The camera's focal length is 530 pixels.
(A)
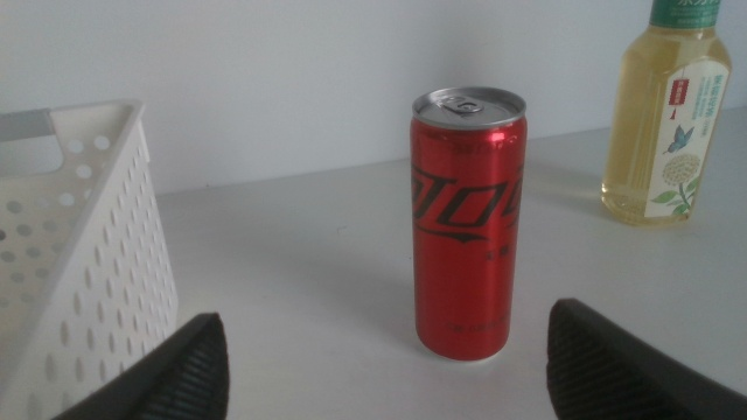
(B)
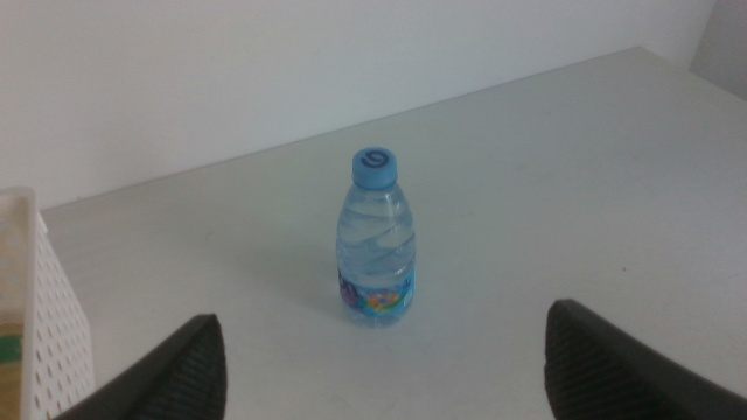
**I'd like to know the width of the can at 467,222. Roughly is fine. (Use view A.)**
around 53 mm

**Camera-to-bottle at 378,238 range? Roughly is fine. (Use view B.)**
around 403 mm

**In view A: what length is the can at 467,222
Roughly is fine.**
around 158 mm

